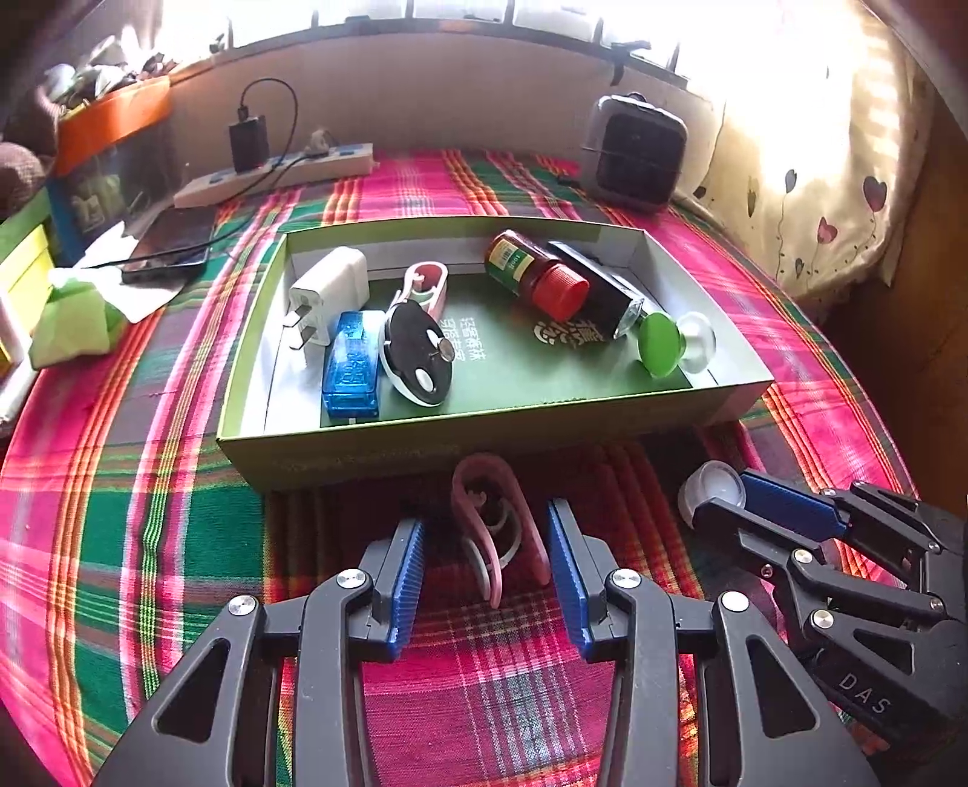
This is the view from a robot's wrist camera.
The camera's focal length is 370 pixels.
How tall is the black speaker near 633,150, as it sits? I'd say 12.1 centimeters.
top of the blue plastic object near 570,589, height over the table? Its top is 4.8 centimeters up.
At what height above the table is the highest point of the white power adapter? Its top is 3.6 centimeters up.
